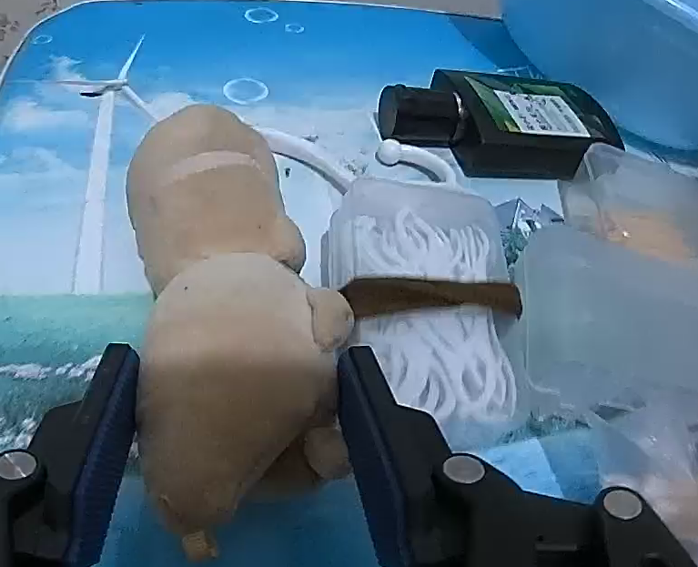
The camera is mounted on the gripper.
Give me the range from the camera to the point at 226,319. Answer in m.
0.11 m
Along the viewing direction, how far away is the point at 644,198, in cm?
22 cm
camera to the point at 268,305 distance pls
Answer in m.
0.11 m
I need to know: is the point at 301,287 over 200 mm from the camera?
No
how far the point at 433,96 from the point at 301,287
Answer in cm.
14 cm
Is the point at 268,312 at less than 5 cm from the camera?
No
